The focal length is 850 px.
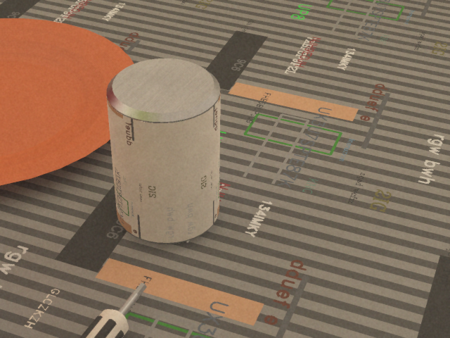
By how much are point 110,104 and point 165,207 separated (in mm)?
79

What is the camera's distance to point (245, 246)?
0.591 meters

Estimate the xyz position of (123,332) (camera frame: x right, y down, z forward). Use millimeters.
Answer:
(-61, 98, 512)

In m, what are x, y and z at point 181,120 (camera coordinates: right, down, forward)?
(-0.027, -0.030, 0.526)

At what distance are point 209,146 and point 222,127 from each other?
0.151 m

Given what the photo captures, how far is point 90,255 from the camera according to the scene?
58.2 centimetres

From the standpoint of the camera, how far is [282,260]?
58.1 centimetres

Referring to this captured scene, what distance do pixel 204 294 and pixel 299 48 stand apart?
0.333 metres

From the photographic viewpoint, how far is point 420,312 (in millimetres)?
544

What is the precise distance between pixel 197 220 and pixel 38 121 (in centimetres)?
19.4

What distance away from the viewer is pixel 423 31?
83.8 centimetres

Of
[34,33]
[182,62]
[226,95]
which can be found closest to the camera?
[182,62]

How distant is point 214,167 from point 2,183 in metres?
0.160

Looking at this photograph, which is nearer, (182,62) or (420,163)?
(182,62)

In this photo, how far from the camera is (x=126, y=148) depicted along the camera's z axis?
0.546 meters

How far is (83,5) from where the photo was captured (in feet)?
2.865

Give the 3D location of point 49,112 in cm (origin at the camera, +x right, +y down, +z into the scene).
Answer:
(-14.7, -4.7, 71.1)

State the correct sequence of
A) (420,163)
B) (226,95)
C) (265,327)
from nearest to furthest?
1. (265,327)
2. (420,163)
3. (226,95)

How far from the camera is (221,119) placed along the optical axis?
0.713 m

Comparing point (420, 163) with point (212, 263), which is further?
point (420, 163)

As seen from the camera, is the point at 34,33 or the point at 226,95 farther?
the point at 34,33

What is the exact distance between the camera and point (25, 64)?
0.772 meters

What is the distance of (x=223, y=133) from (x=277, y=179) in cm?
7.3
